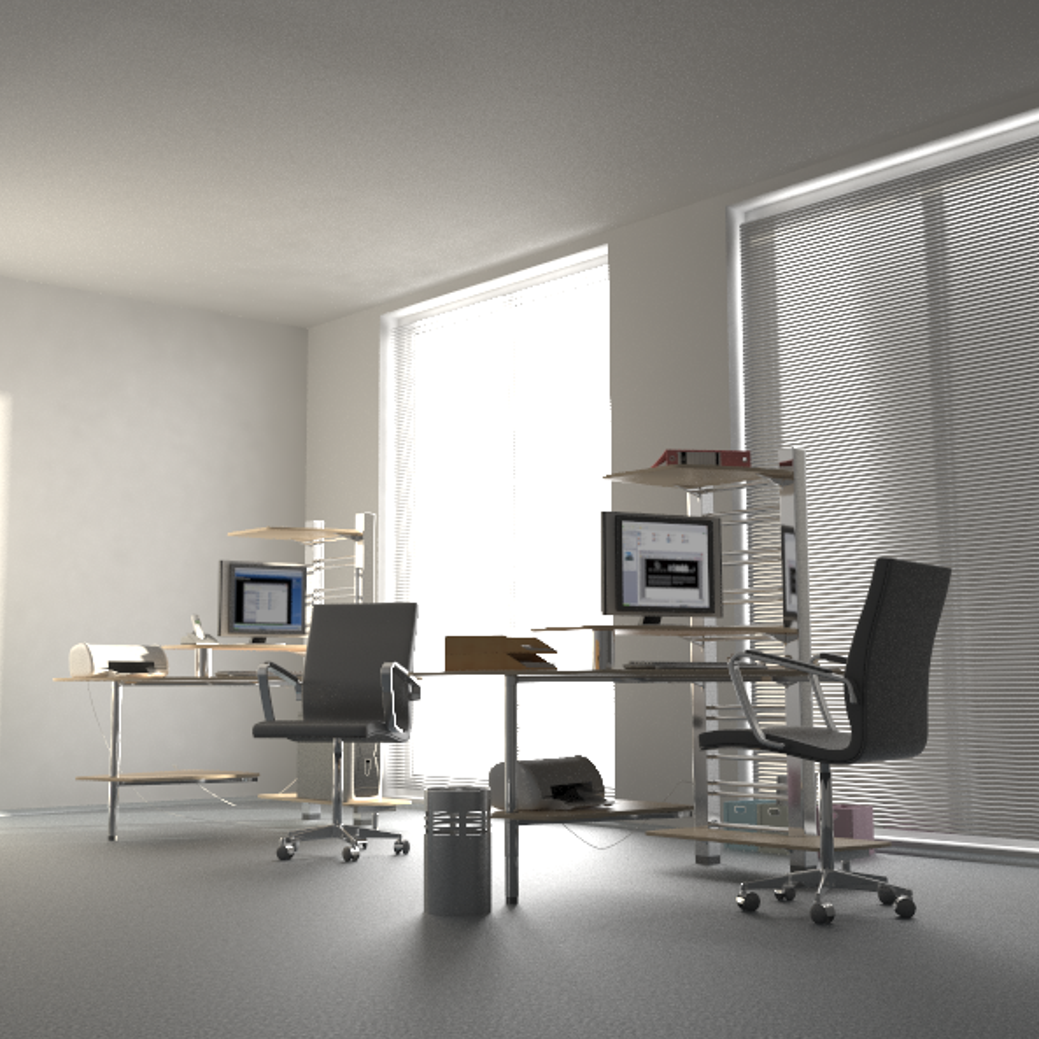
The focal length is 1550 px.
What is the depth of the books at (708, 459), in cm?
587.4
